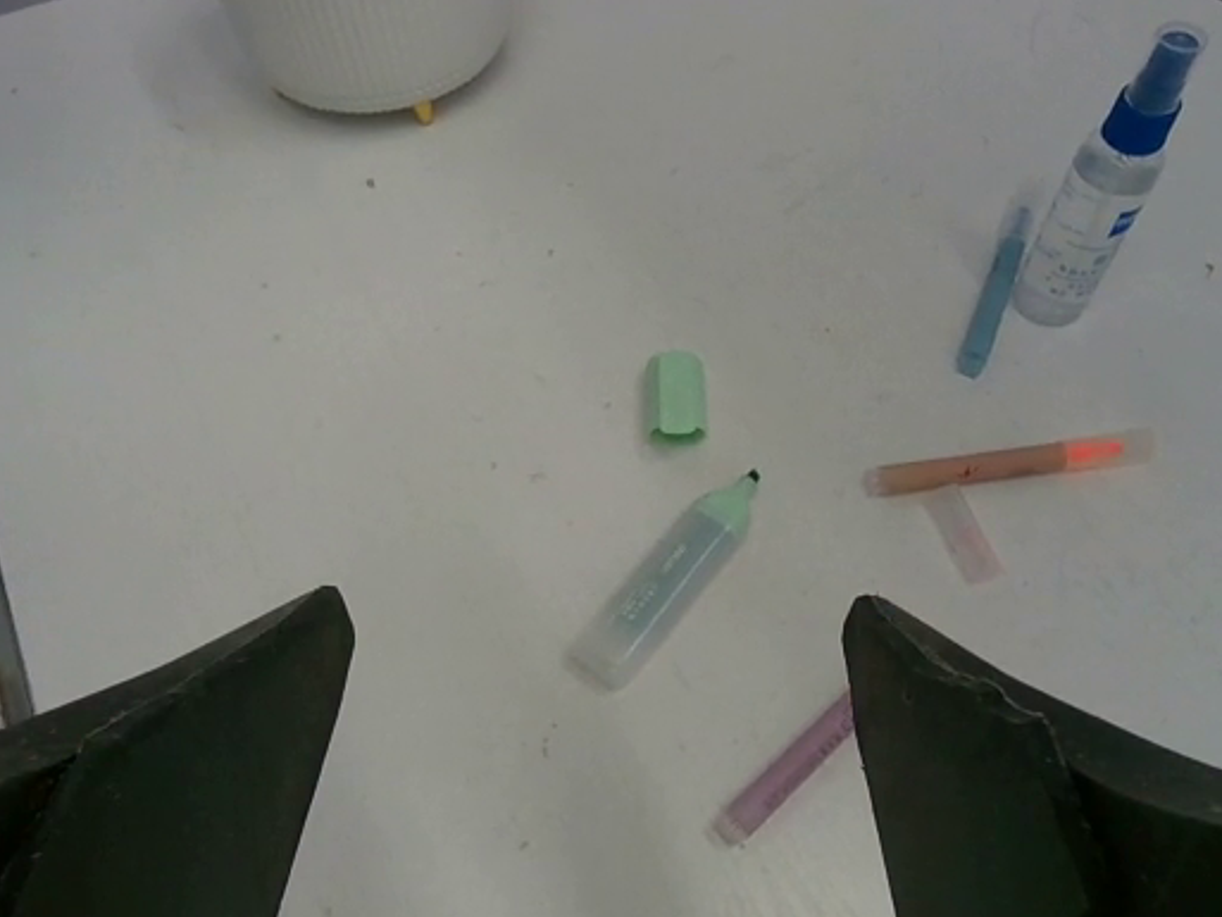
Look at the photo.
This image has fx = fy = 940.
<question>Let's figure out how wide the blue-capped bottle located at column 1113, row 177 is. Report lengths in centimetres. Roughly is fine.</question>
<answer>Maybe 3 centimetres.</answer>
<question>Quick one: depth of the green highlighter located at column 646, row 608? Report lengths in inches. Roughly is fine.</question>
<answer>Roughly 13 inches.</answer>
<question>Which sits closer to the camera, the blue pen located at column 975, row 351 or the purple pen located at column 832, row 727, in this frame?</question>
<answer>The purple pen, I think.</answer>
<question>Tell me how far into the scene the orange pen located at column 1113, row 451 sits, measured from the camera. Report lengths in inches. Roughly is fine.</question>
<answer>It's about 15 inches away.</answer>
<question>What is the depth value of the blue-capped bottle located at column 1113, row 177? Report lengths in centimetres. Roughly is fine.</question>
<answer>That's 35 centimetres.</answer>
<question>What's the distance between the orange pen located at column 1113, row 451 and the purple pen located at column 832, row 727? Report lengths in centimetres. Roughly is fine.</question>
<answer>About 17 centimetres.</answer>
